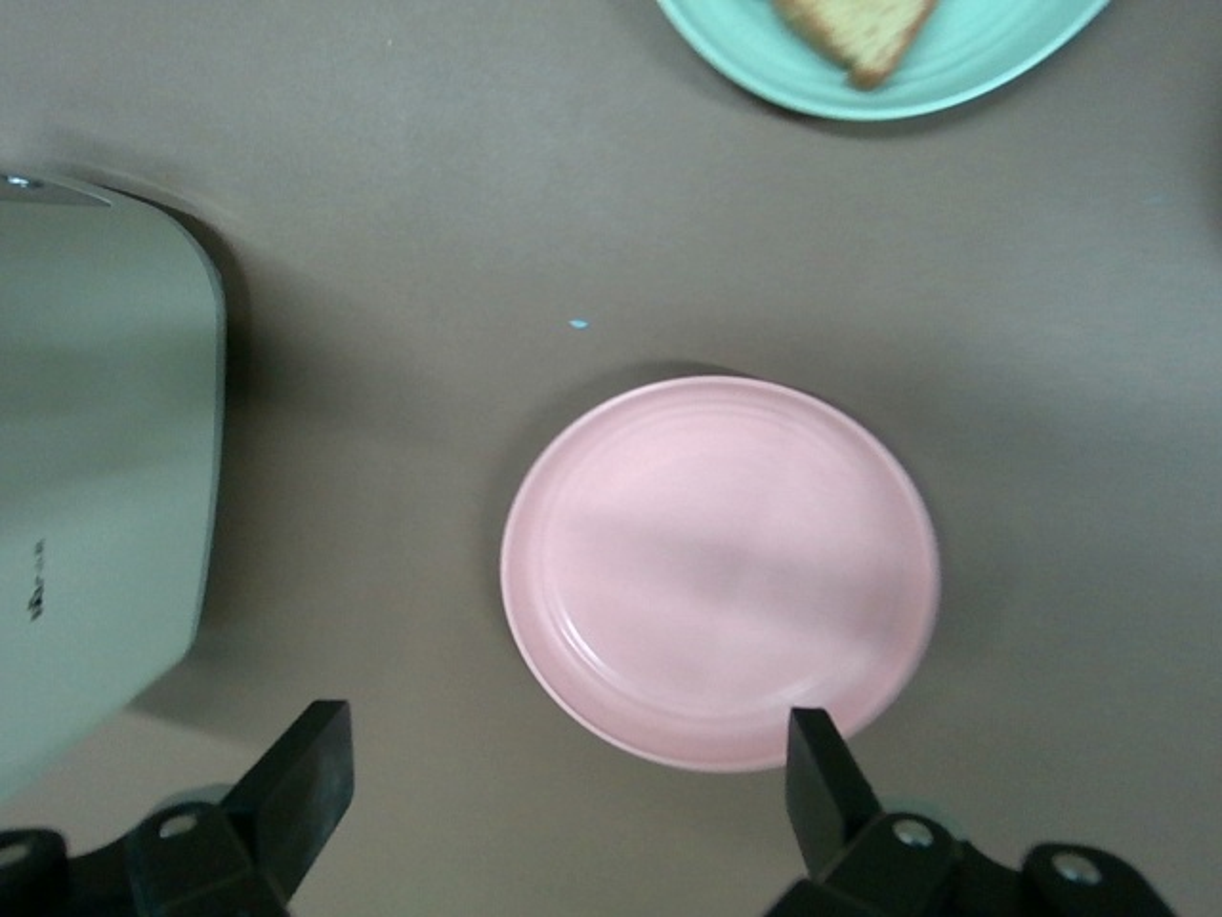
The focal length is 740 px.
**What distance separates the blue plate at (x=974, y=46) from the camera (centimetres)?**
About 28.1 centimetres from the camera.

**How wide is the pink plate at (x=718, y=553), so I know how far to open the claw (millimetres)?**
Something like 204 millimetres.

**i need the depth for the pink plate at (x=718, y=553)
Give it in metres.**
About 0.360 metres from the camera.

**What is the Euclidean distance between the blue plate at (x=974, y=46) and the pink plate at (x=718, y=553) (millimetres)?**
It comes to 235 millimetres.

